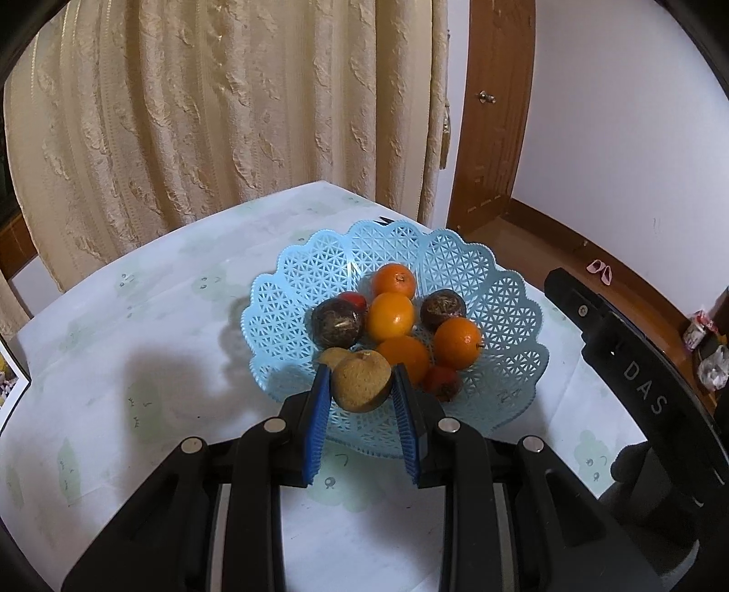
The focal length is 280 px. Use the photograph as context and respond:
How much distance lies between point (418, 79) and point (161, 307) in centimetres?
85.3

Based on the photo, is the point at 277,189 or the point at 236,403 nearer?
the point at 236,403

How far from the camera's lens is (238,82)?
374 millimetres

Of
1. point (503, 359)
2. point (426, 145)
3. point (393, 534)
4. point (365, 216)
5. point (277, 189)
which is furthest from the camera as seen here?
point (426, 145)

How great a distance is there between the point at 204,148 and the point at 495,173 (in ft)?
5.863

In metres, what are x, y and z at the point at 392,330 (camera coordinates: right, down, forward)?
(0.023, 0.022, 0.202)

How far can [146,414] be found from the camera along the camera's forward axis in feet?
0.544

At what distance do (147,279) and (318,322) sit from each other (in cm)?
26.2

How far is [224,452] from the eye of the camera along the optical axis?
70 mm

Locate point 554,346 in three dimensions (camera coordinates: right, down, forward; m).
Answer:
(0.185, 0.045, 0.219)

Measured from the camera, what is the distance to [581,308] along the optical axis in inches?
3.87

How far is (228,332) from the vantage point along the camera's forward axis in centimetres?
23.4

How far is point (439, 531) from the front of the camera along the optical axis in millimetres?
121

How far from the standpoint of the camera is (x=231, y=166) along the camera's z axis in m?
0.511

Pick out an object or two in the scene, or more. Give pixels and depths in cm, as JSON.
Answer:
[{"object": "brown fruit", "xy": [360, 379], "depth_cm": 11.2}, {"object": "basket", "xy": [291, 291], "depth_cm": 22.6}, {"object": "piled oranges", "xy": [391, 317], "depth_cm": 20.3}]

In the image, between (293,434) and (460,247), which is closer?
(293,434)

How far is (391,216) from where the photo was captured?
1.301 feet

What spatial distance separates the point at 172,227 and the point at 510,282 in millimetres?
664
